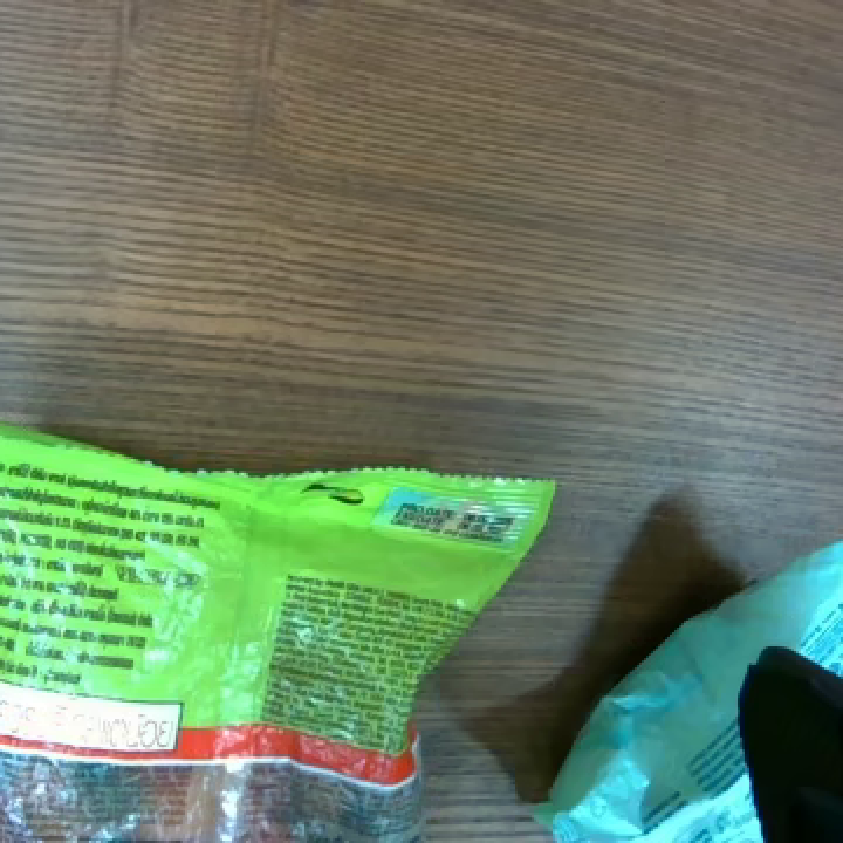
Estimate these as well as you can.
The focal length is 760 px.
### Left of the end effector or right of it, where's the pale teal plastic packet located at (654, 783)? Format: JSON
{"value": "right"}

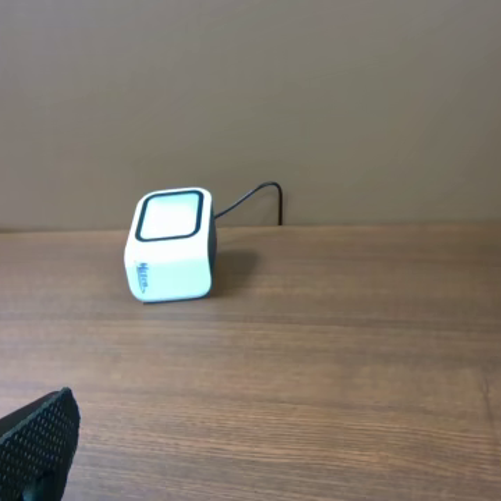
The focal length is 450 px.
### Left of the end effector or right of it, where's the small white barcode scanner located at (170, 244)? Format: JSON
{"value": "left"}

